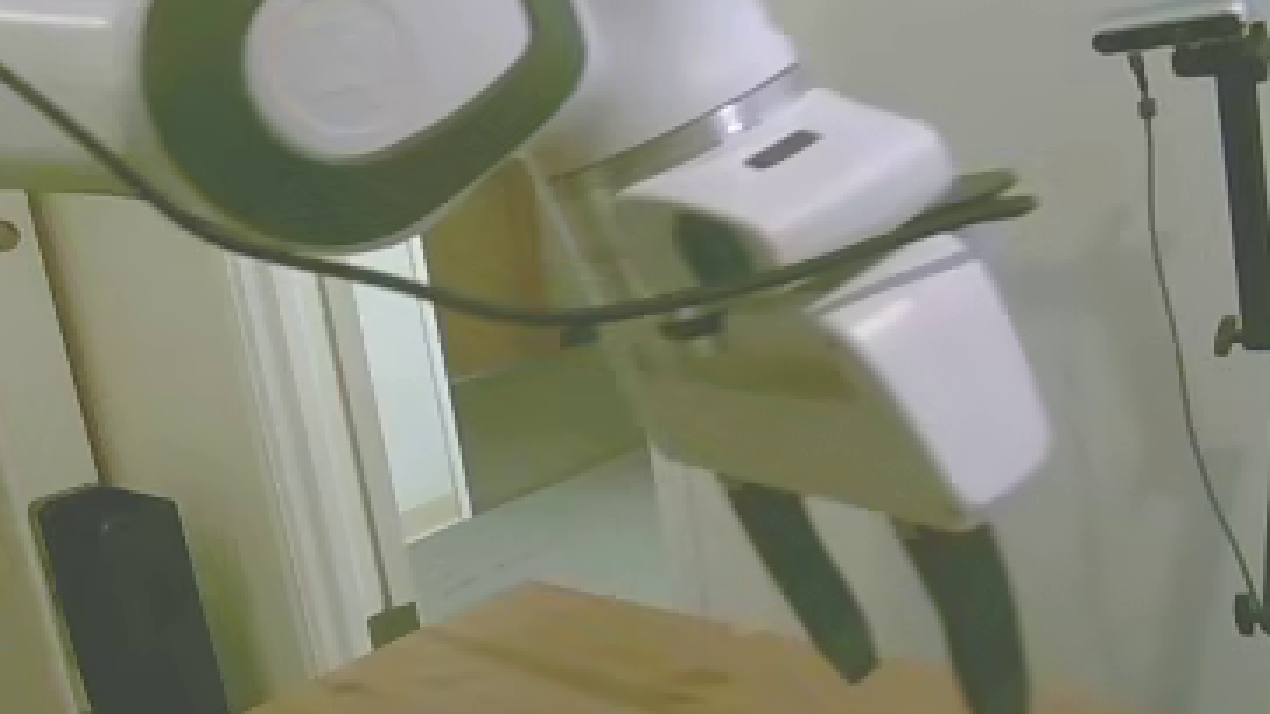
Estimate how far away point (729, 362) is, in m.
0.453
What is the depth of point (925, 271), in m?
0.371
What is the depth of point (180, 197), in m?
0.445
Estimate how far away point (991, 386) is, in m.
0.376
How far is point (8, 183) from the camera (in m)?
0.429
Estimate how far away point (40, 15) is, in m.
0.425
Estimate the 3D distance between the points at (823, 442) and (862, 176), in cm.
9.1
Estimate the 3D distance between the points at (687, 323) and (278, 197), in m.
0.131
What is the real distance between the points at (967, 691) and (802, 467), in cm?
9.1
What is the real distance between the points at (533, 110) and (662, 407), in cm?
16.9
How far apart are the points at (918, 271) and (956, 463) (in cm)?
5.3
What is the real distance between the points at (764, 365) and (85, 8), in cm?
24.2
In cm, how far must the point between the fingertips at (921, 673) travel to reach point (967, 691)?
4.8
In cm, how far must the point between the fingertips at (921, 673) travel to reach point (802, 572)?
5.8
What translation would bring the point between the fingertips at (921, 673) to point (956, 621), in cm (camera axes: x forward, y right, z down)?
-6.5, 0.2, -2.8
